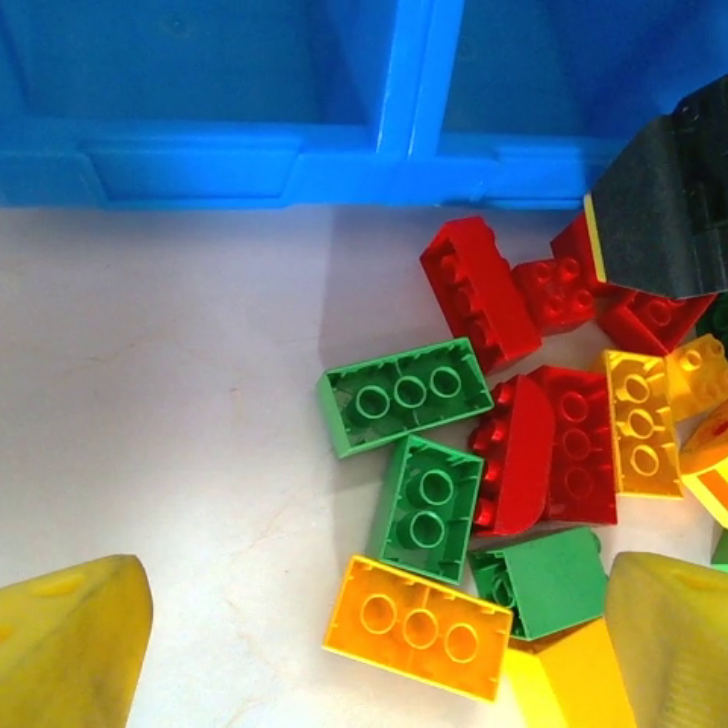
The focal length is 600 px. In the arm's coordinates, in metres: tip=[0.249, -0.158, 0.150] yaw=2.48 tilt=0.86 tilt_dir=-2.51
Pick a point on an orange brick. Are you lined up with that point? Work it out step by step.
Orange brick: at (416, 625)
Where the gripper would land, going straight down: (266, 592)
Gap right in the image ≈ 0.049 m
Gap up in the image ≈ -0.011 m
Image right, in the arm's axes = (cos(yaw), sin(yaw)) = (cos(2.48), sin(2.48)) = (-0.789, 0.614)
Image up, in the arm's axes = (-sin(yaw), cos(yaw)) = (-0.614, -0.789)
Move = gap right × image right + gap up × image up = 0.049 × (-0.789, 0.614) + (-0.011) × (-0.614, -0.789) = (-0.032, 0.039) m
Goal = tip + move = (0.249, -0.158) + (-0.032, 0.039) = (0.217, -0.119) m
Length of the move = √((-0.032)² + 0.039²) = 0.050 m
Lined up (within 0.02 m)? 0.050 ≥ 0.02, so no
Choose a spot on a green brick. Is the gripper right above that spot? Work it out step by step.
Green brick: at (428, 508)
Where the gripper would land, going straight down: (266, 592)
Gap right in the image ≈ 0.057 m
Gap up in the image ≈ 0.029 m
Image right, in the arm's axes = (cos(yaw), sin(yaw)) = (cos(2.48), sin(2.48)) = (-0.789, 0.614)
Image up, in the arm's axes = (-sin(yaw), cos(yaw)) = (-0.614, -0.789)
Move = gap right × image right + gap up × image up = 0.057 × (-0.789, 0.614) + 0.029 × (-0.614, -0.789) = (-0.063, 0.012) m
Goal = tip + move = (0.249, -0.158) + (-0.063, 0.012) = (0.186, -0.146) m
Length of the move = √((-0.063)² + 0.012²) = 0.064 m
Lined up (within 0.02 m)? 0.064 ≥ 0.02, so no
